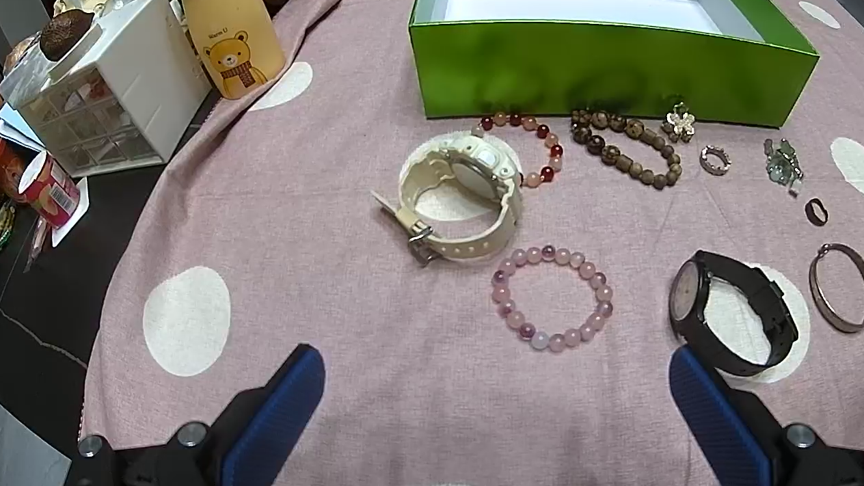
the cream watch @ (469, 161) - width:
6.5 cm
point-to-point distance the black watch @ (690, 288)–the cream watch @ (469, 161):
12.4 cm
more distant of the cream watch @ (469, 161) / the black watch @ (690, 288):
the cream watch
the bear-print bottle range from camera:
25.5 cm
